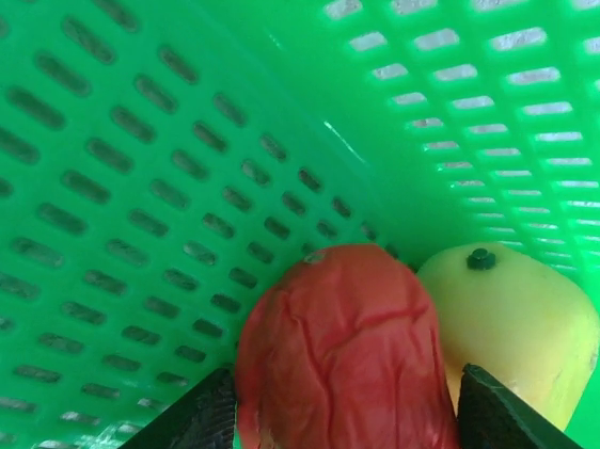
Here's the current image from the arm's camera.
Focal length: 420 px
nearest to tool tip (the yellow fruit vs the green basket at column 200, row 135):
The yellow fruit
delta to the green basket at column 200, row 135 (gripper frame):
Left 0.028 meters; up 0.055 meters; forward 0.009 meters
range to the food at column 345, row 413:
0.076 meters
